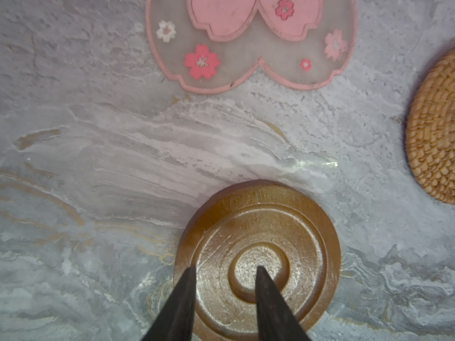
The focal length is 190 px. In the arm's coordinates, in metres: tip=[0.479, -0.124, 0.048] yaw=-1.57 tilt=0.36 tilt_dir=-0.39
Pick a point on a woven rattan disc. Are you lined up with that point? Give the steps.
Woven rattan disc: at (448, 89)
Where the gripper would land: (220, 249)
Error right in the picture ~ 0.150 m
Error up in the picture ~ 0.093 m
Picture right, in the arm's axes = (cos(yaw), sin(yaw)) = (cos(-1.57), sin(-1.57)) = (0.001, -1.000)
Picture up, in the arm's axes = (-sin(yaw), cos(yaw)) = (1.000, 0.001)
Move = error right * picture right + error up * picture up = 0.150 * (0.001, -1.000) + 0.093 * (1.000, 0.001) = (0.093, -0.150) m
Target = tip + move = (0.479, -0.124) + (0.093, -0.150) = (0.572, -0.274) m
Distance to move = sqrt(0.093**2 + (-0.150)**2) = 0.176 m
Lined up (within 0.02 m)? 0.176 >= 0.02, so no
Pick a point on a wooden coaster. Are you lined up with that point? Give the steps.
Wooden coaster: at (259, 224)
Where the gripper would land: (220, 249)
Error right in the picture ~ 0.024 m
Error up in the picture ~ 0.014 m
Picture right, in the arm's axes = (cos(yaw), sin(yaw)) = (cos(-1.57), sin(-1.57)) = (0.001, -1.000)
Picture up, in the arm's axes = (-sin(yaw), cos(yaw)) = (1.000, 0.001)
Move = error right * picture right + error up * picture up = 0.024 * (0.001, -1.000) + 0.014 * (1.000, 0.001) = (0.014, -0.024) m
Target = tip + move = (0.479, -0.124) + (0.014, -0.024) = (0.493, -0.148) m
Distance to move = sqrt(0.014**2 + (-0.024)**2) = 0.028 m
Lined up (within 0.02 m)? 0.028 >= 0.02, so no
